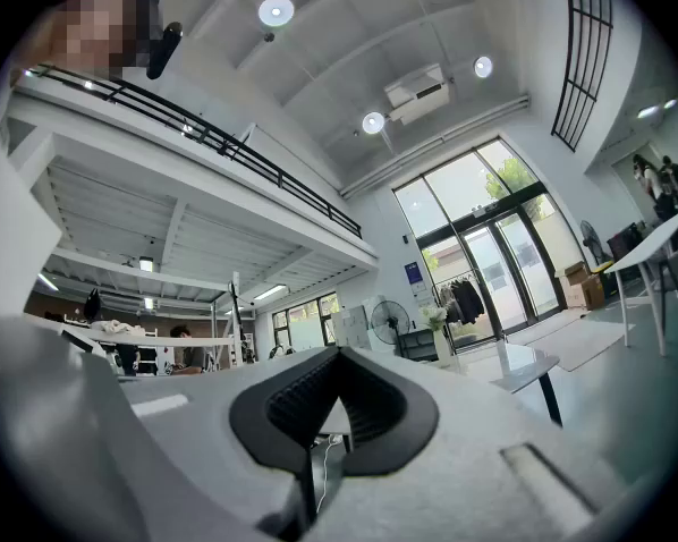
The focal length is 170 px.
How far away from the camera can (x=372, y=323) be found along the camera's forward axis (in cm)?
351.1

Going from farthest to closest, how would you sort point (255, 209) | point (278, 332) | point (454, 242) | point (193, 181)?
point (278, 332)
point (454, 242)
point (255, 209)
point (193, 181)

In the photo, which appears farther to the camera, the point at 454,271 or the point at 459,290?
the point at 454,271

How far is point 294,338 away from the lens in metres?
5.703

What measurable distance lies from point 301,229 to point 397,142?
4.309 meters

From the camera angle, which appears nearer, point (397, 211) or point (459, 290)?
point (459, 290)

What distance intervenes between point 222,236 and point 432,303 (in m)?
3.959

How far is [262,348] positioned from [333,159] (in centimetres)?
706.3

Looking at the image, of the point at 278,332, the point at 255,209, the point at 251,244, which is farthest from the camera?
the point at 278,332

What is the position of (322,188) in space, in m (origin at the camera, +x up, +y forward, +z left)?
(2.073, 4.060, 0.421)

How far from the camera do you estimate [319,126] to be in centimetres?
358.4

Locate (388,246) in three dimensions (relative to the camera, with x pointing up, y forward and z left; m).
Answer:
(0.597, 4.097, -1.211)

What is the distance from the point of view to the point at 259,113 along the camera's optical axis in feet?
8.648

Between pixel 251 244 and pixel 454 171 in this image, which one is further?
pixel 454 171

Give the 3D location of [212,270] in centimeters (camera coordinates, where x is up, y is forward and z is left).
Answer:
(-0.7, 303.2, 254.9)

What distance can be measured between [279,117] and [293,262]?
3.475 m

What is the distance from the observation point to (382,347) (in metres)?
3.293

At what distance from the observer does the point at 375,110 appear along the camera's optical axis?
3334 mm

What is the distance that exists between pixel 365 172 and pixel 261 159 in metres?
3.383

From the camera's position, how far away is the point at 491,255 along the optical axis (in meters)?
2.949

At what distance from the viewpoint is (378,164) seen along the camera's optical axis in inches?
176.23

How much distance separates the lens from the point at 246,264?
3.152 meters

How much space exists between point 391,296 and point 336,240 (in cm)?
190.3
